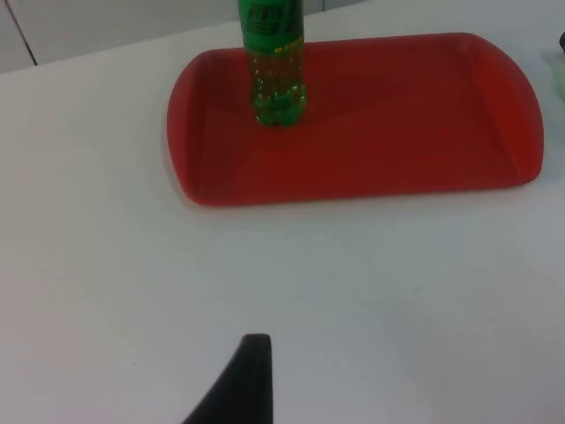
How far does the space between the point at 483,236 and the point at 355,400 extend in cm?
19.4

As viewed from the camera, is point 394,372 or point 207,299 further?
point 207,299

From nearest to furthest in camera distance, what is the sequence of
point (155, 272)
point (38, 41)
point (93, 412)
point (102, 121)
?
point (93, 412) → point (155, 272) → point (102, 121) → point (38, 41)

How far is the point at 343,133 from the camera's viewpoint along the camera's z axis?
1.896 feet

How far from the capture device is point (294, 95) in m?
0.571

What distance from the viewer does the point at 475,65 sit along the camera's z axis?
63.2 cm

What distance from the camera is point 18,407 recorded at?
40.5cm

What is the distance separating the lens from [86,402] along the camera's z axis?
406 millimetres

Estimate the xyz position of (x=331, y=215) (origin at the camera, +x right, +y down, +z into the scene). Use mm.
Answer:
(43, -7, 511)

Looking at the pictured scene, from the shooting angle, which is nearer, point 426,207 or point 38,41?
point 426,207

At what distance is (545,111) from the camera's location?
0.591 m

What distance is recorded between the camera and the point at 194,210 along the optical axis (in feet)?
1.714

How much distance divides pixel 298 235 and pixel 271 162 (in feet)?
0.320

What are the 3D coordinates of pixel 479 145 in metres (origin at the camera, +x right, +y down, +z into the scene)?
(0.198, -0.078, 0.556)

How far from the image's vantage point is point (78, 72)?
0.677 metres

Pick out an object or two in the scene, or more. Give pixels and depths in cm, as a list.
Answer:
- standing bottle (275, 62): 52.9 cm
- tray (424, 132): 57.2 cm

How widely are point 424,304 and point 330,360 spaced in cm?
9.3

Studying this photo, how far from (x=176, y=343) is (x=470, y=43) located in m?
0.487
